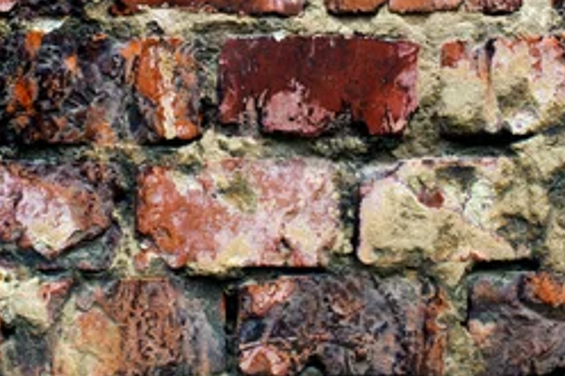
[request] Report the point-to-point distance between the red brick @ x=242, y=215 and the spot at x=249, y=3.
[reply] 12.5 cm
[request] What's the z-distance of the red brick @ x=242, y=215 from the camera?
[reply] 114.6 cm
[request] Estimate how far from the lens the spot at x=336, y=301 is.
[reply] 115.2 cm
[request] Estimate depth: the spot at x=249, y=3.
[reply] 114.6 cm
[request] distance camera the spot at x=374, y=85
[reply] 114.9 cm
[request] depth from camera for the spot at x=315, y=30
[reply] 114.9 cm
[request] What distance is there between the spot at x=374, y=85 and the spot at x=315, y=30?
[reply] 4.8 cm
